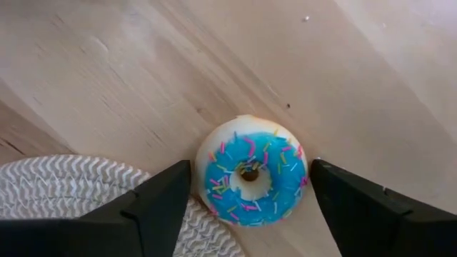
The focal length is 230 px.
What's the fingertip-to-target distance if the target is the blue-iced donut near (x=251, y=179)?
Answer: 0.9 cm
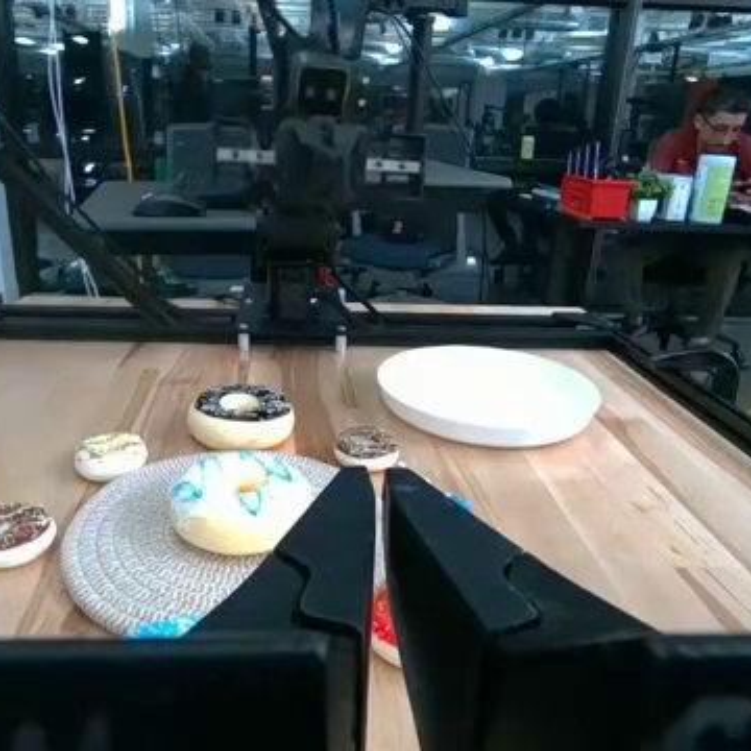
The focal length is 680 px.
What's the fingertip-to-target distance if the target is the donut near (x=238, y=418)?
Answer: 40.7 cm
